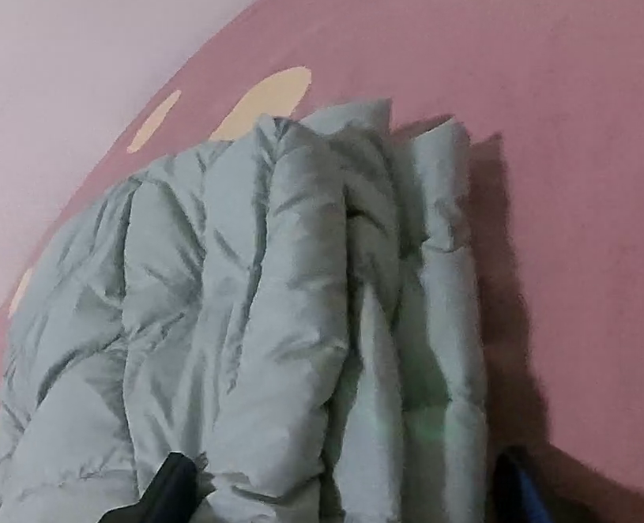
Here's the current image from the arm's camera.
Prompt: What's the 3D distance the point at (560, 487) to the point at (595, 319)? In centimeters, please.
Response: Around 4.4 cm, point to point.

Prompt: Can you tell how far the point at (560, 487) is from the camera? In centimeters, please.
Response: I'd say 9.3 cm.

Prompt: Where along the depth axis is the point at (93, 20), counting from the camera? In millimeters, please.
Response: The camera is 667 mm from the point at (93, 20).

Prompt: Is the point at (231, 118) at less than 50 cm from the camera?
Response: yes

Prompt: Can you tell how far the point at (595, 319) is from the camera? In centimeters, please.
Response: It's roughly 11.1 cm from the lens.

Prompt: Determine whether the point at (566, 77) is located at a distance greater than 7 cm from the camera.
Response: yes

